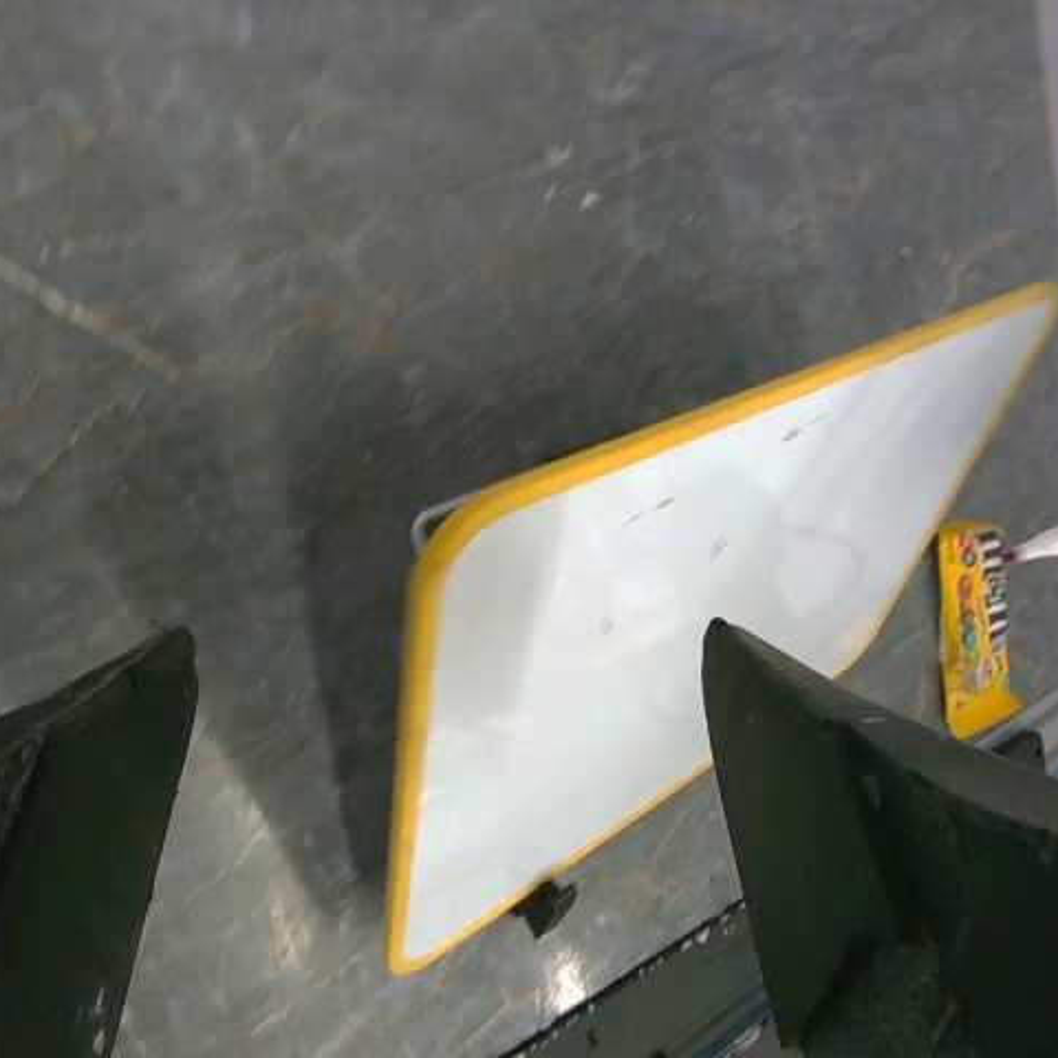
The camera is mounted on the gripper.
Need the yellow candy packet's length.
139 mm.
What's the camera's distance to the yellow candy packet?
Roughly 551 mm.
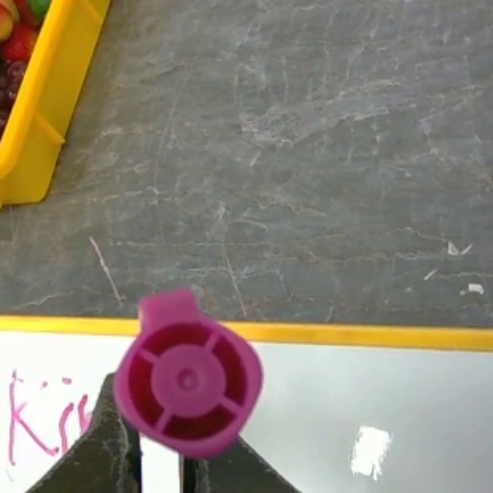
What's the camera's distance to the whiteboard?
Roughly 180 mm.
